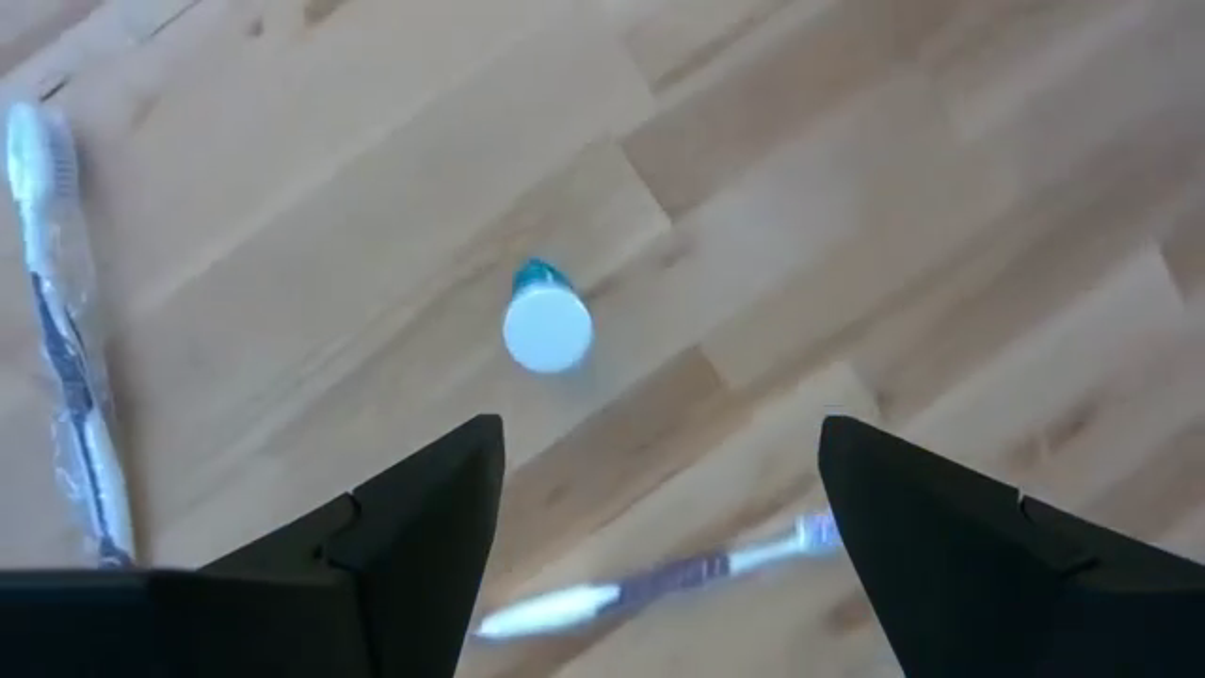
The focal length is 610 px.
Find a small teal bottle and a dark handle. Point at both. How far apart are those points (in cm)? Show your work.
Small teal bottle: pixel (548, 328), depth: about 15.6 cm
Dark handle: pixel (68, 358), depth: about 22.0 cm
Difference in the image plane: about 18.2 cm
Depth difference = 22.0 - 15.6 = 6.4 cm
Straight-line distance = sqrt(difference in the image plane^2 + depth difference^2) = sqrt(18.2^2 + 6.4^2) = 19.3 cm
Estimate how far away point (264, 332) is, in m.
0.232
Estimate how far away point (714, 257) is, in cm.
24.6
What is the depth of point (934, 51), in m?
0.242
